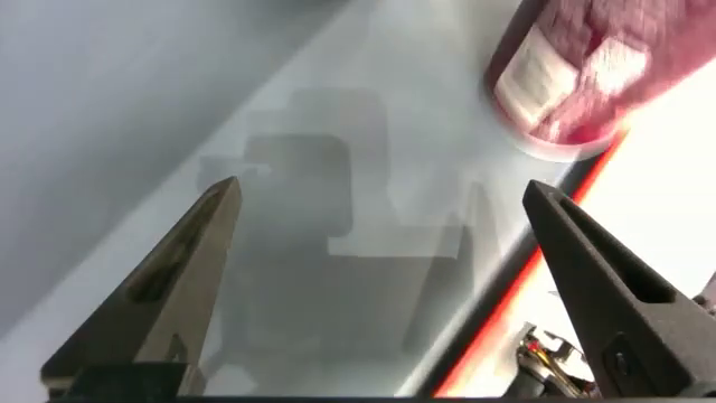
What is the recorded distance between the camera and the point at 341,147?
0.172 metres

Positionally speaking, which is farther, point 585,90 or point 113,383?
point 585,90

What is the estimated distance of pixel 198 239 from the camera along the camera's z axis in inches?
3.80

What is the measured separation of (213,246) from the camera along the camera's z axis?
0.104m

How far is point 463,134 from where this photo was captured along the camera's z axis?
0.172m

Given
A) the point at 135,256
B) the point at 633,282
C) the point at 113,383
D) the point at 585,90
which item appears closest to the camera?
the point at 113,383

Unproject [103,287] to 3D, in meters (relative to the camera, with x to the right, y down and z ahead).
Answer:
(-0.110, 0.033, 0.157)

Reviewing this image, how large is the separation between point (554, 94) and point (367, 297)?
0.110 metres

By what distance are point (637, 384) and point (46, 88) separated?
261 mm

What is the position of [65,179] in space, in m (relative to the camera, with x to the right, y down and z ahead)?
(-0.137, -0.015, 0.171)

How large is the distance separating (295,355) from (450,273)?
0.235 ft

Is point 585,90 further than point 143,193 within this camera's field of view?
No

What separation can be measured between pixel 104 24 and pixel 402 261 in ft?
0.660

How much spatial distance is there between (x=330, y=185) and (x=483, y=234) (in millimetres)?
71

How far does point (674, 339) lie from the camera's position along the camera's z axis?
0.072 metres

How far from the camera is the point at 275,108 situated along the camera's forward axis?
17.9 centimetres

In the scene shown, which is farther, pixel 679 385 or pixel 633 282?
pixel 633 282

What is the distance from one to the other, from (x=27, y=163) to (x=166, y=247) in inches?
5.56

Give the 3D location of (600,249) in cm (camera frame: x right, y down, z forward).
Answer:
(6.6, 1.0, 9.9)

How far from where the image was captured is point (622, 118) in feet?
0.463

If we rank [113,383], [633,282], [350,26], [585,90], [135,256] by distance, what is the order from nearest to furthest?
[113,383] < [633,282] < [585,90] < [135,256] < [350,26]

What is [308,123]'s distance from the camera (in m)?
0.176

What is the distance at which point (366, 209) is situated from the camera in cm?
16.4
